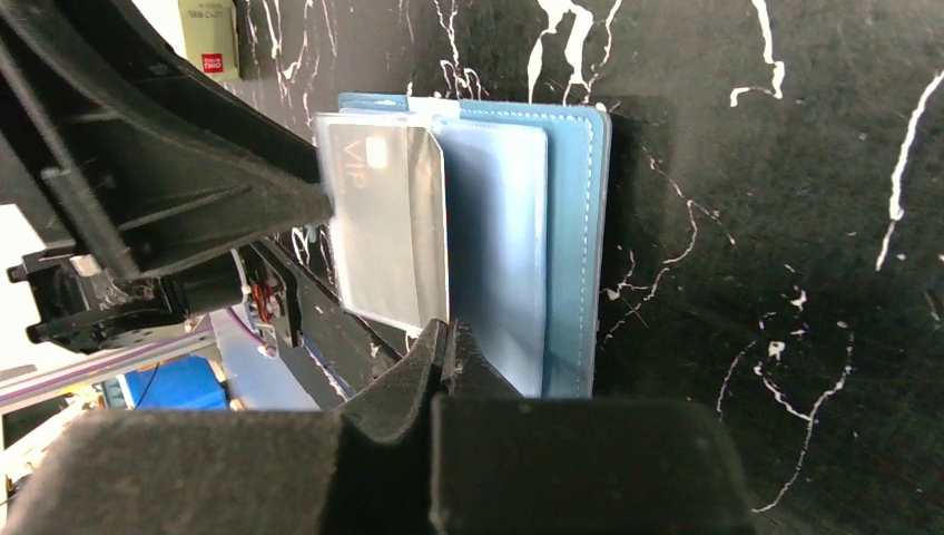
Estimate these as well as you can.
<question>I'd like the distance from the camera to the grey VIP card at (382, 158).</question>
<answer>19.5 centimeters</answer>
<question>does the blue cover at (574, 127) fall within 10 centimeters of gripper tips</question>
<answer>yep</answer>
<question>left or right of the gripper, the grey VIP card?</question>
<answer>left</answer>
